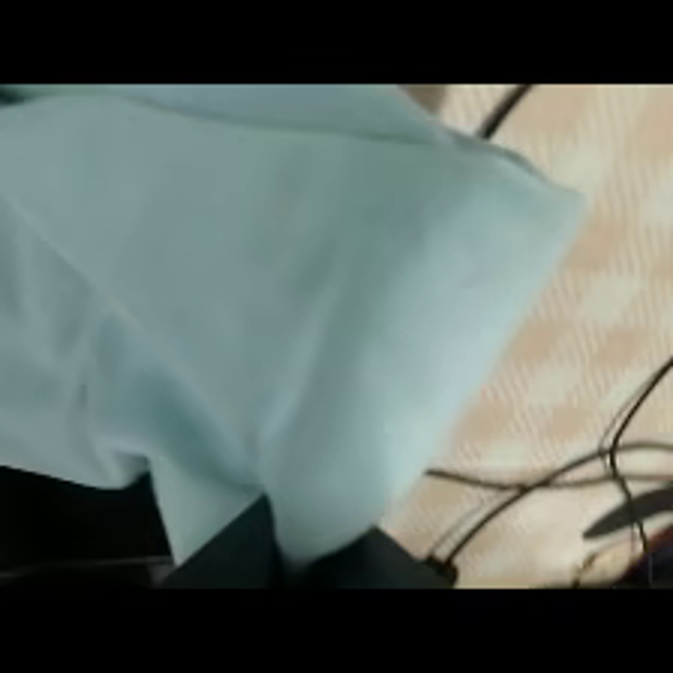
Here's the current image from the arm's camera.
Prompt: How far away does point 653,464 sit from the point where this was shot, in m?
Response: 0.629 metres

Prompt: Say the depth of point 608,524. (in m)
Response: 0.677 metres

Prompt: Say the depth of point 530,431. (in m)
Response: 0.536 metres

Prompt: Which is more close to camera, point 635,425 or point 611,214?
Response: point 611,214

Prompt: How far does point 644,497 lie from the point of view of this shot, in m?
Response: 0.666 metres

